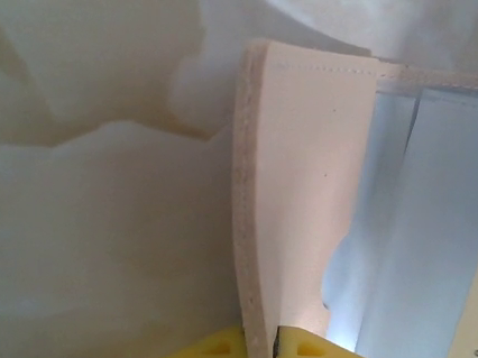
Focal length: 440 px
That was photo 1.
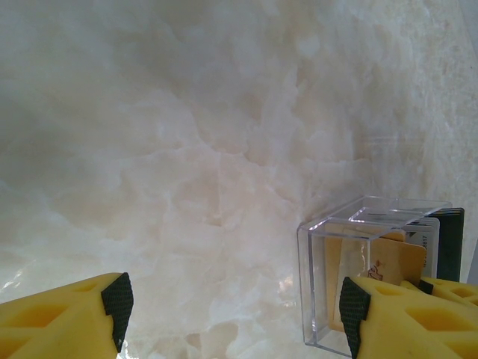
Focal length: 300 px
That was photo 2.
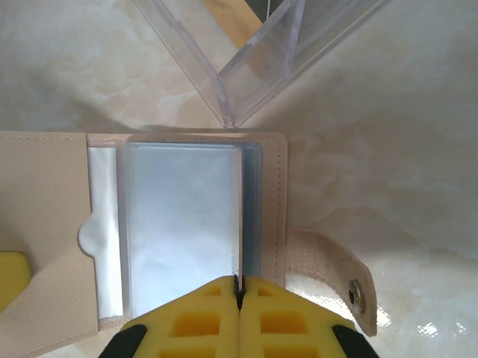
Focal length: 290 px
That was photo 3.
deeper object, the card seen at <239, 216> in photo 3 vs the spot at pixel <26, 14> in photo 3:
the spot at pixel <26, 14> in photo 3
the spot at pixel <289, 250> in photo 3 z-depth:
130 mm
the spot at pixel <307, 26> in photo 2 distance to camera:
198 mm
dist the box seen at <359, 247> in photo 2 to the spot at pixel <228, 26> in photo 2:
172 mm
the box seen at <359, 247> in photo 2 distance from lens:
213 mm
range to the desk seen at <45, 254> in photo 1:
73 mm
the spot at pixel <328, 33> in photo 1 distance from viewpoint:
89 mm
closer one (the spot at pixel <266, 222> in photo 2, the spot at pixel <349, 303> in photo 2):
the spot at pixel <349, 303> in photo 2
